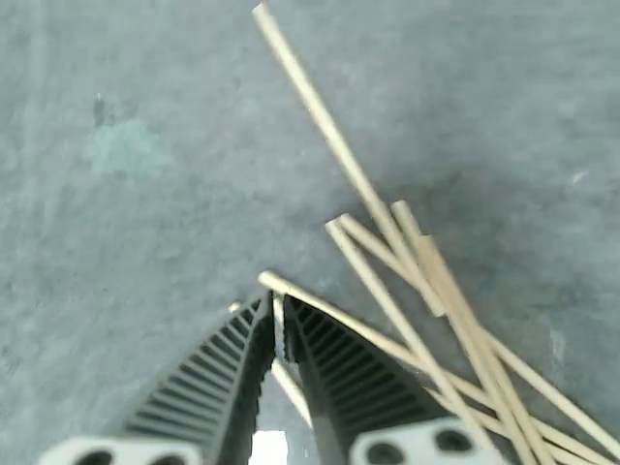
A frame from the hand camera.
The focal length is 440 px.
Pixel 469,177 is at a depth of 23 cm.
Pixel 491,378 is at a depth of 21 cm.
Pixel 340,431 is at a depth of 8 cm.
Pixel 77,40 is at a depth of 26 cm.
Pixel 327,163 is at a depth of 24 cm.
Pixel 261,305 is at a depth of 12 cm.
